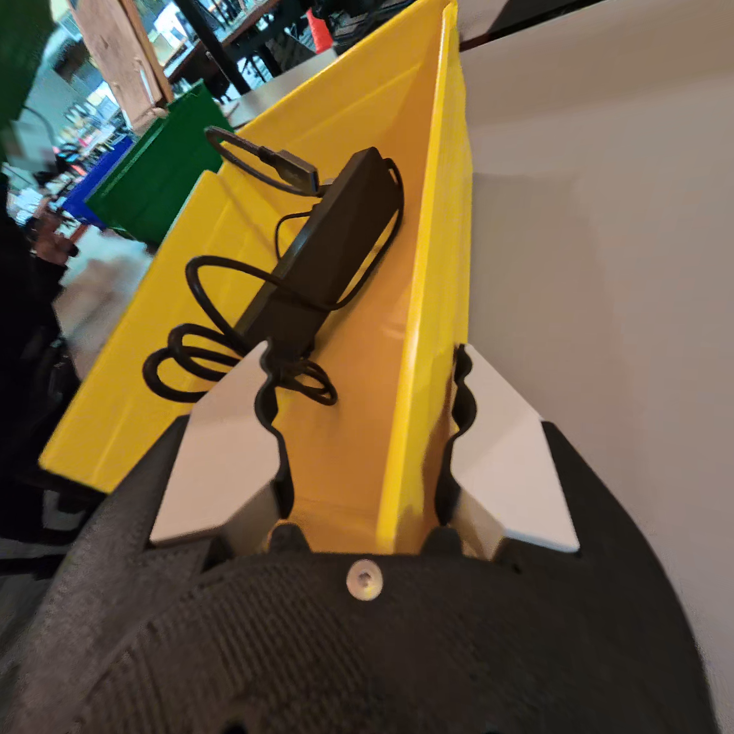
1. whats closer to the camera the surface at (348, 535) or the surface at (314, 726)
the surface at (314, 726)
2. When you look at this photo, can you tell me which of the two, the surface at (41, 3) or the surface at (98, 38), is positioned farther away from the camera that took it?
the surface at (98, 38)
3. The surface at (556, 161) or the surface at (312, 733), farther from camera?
the surface at (556, 161)
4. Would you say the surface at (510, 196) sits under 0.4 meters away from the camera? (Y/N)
Y
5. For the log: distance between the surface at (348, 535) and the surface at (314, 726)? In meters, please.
0.13 meters
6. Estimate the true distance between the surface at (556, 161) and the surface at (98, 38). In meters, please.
1.11 meters
